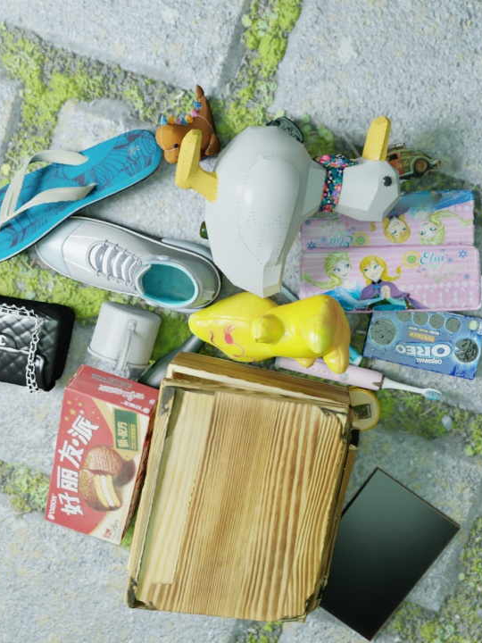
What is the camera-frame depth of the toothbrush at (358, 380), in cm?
108.0
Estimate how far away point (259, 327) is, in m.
0.973
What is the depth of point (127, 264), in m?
0.982
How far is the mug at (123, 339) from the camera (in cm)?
106.6
